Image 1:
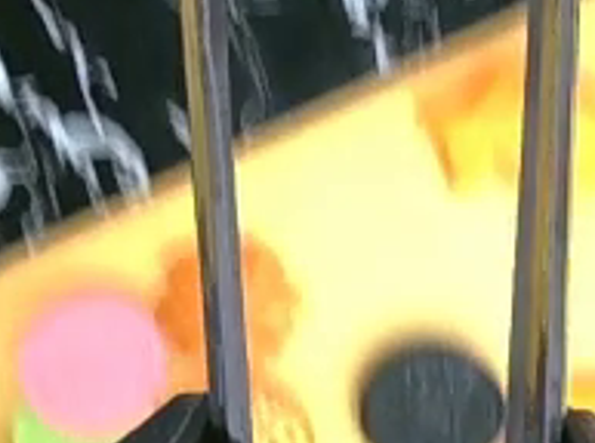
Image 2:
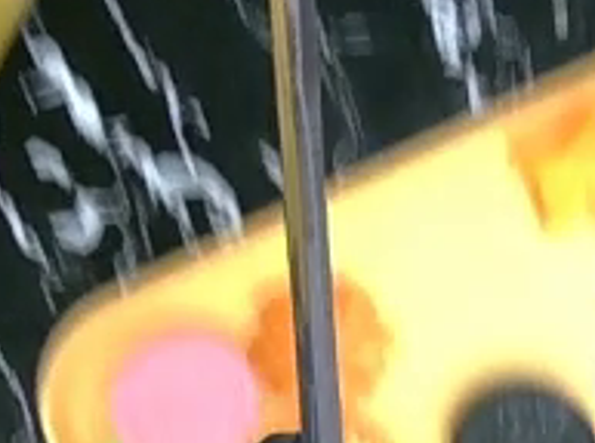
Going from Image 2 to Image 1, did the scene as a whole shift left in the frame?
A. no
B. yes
B
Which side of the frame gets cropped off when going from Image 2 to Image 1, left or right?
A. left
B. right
A
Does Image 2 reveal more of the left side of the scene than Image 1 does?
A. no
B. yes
B
